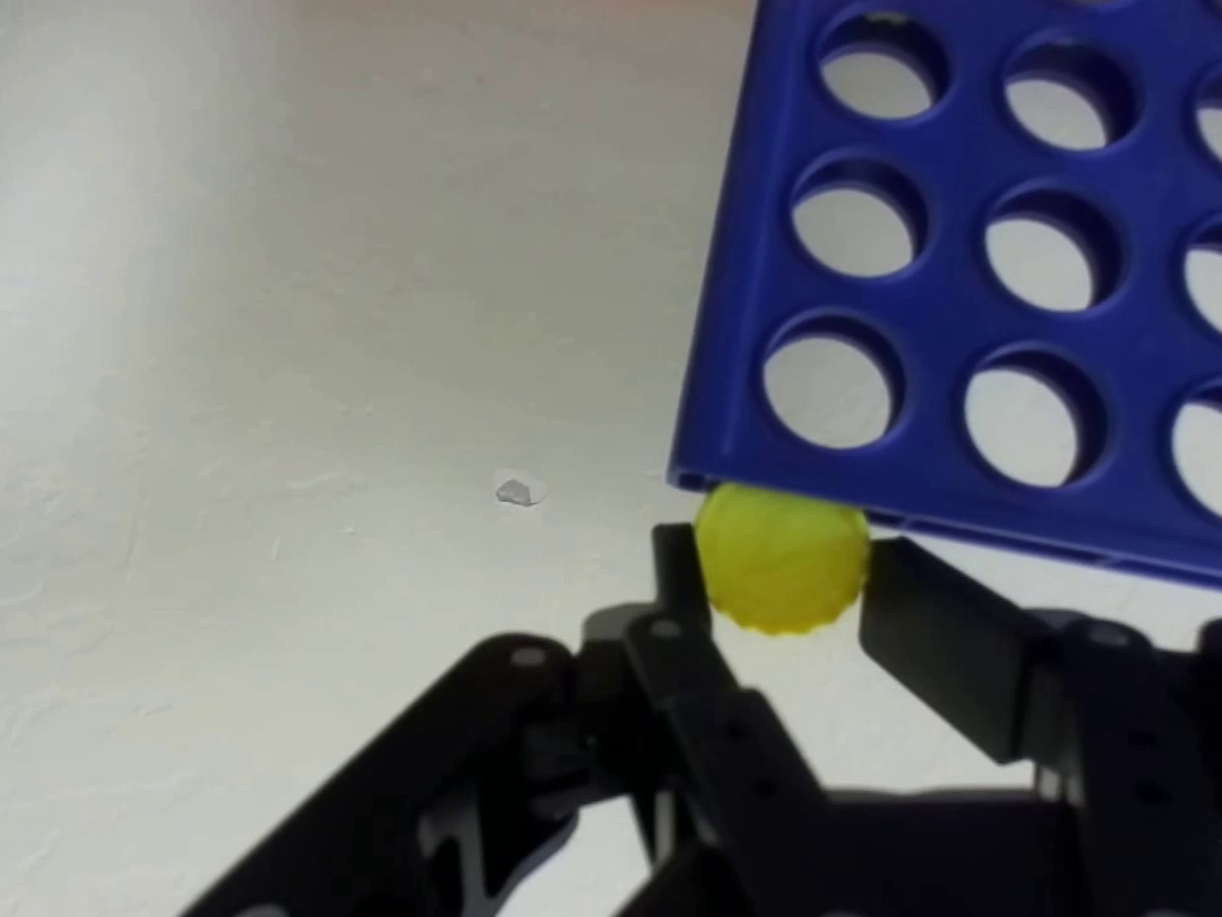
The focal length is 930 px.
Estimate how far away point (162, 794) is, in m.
0.31
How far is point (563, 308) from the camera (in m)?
0.36
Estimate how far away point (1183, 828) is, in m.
0.08
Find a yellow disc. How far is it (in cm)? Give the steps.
Pixel: (779, 581)
Opposite edges: (698, 549), (866, 580)
Apparent span = sqrt((866 - 698)**2 + (580 - 549)**2) = 171 px
Physical span ~ 3.0 cm
Distance = focal length * physical span / apparent span = 930 * 3.0 / 171 = 16.3 cm
